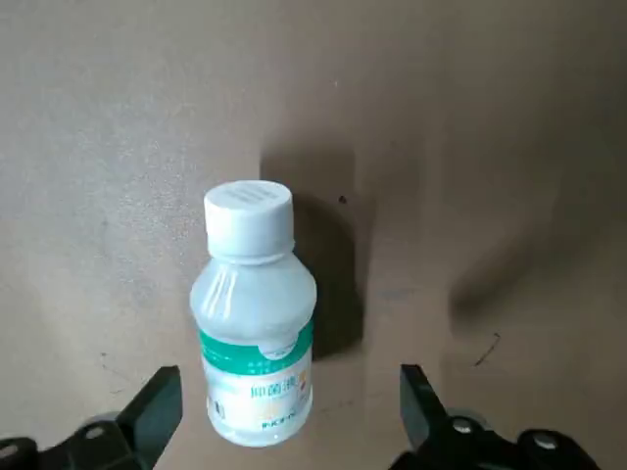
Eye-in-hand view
**Question:** Right or left: which way to slide the gripper toward the disinfectant?
**Answer:** Left

**Question:** In the gripper frame, how far must I translate up or down so I'm aligned with the disinfectant? (in meters)
**Answer:** 0.039 metres up

